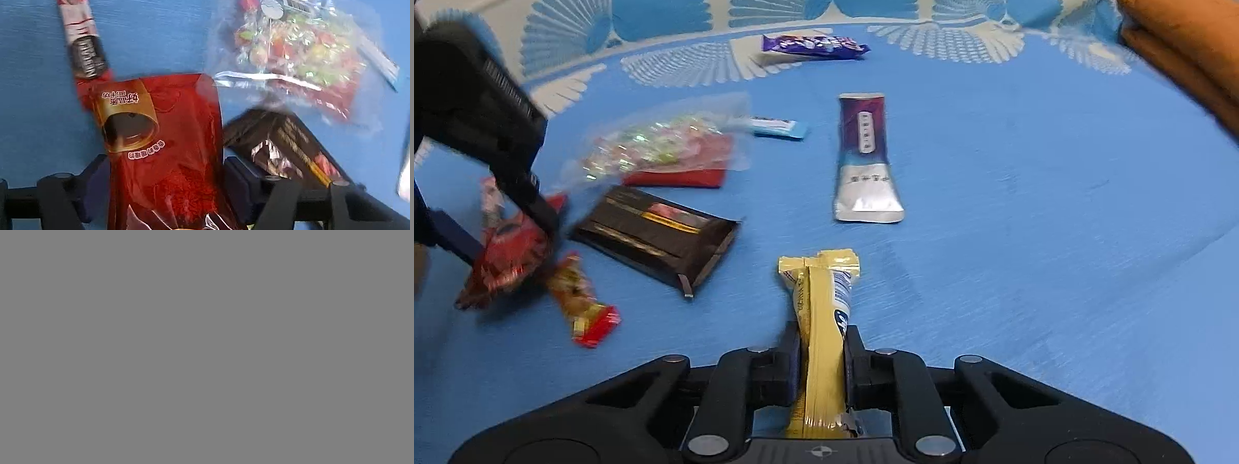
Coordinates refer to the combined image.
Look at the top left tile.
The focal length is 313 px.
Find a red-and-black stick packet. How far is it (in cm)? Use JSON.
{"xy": [78, 24], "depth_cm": 19.8}
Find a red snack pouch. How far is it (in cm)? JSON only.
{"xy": [160, 142], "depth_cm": 13.7}
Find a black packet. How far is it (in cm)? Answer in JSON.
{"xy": [287, 151], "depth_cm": 19.8}
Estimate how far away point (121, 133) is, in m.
0.138
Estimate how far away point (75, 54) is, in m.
0.195
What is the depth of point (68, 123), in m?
0.188
